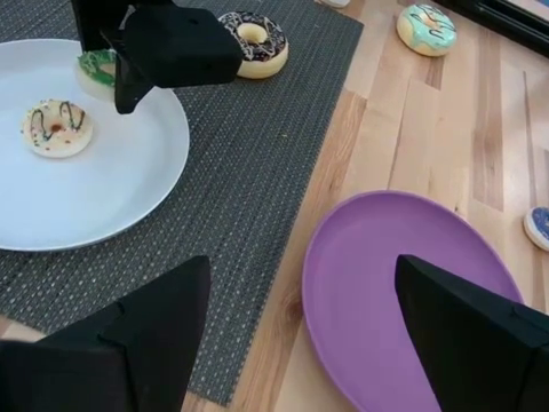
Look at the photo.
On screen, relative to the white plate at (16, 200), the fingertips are lower.
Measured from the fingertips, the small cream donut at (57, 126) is 250 mm away.
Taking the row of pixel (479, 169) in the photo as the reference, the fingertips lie below it.
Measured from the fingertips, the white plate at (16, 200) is 242 mm away.
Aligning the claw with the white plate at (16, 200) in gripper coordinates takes 190 mm to the left and 26 mm down.
